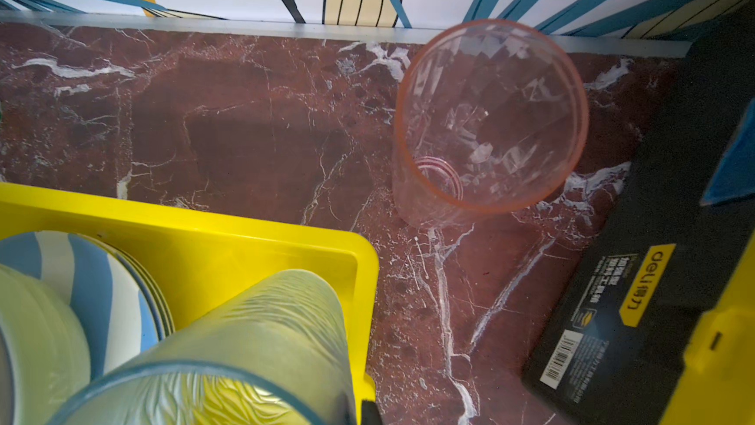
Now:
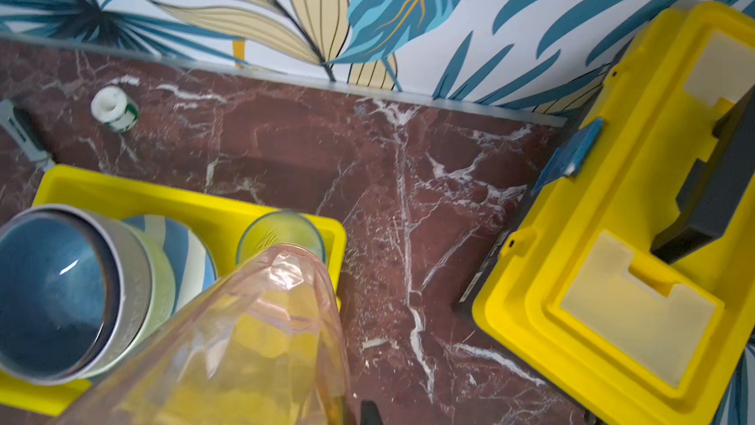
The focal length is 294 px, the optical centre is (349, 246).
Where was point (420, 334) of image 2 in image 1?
[473, 422]
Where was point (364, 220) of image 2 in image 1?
hidden
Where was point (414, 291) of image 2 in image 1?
[457, 354]
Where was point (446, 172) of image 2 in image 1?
[494, 156]
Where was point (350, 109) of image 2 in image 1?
[331, 65]
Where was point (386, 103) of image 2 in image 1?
[388, 49]
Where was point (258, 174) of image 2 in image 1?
[196, 189]
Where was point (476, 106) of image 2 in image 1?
[533, 38]
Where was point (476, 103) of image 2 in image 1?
[533, 31]
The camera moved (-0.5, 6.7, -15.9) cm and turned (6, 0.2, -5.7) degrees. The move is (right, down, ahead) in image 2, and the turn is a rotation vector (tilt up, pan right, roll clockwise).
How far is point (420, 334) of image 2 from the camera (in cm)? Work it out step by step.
In image 1: (473, 422)
Lens distortion: small, but non-square pixels can throw off triangulation
Estimated depth ≈ 39.5 cm
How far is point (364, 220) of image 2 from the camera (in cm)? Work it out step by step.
In image 1: hidden, so can't triangulate
Estimated depth ≈ 42.6 cm
